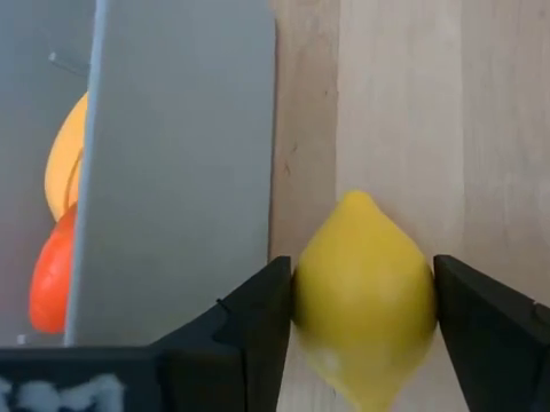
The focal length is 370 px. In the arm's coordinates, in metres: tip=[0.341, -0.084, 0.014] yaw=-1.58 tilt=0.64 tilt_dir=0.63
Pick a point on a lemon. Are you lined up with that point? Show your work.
Lemon: at (362, 293)
Spot straight below the gripper: (363, 271)
Gap right in the picture ≈ 0.007 m
Gap up in the picture ≈ -0.005 m
Picture right, in the arm's axes = (cos(yaw), sin(yaw)) = (cos(-1.58), sin(-1.58)) = (-0.009, -1.000)
Picture up, in the arm's axes = (-sin(yaw), cos(yaw)) = (1.000, -0.009)
Move = gap right × picture right + gap up × picture up = 0.007 × (-0.009, -1.000) + (-0.005) × (1.000, -0.009) = (-0.005, -0.007) m
Goal = tip + move = (0.341, -0.084) + (-0.005, -0.007) = (0.336, -0.091) m
Length of the move = √((-0.005)² + (-0.007)²) = 0.009 m
Lined up (within 0.02 m)? 0.009 < 0.02, so yes
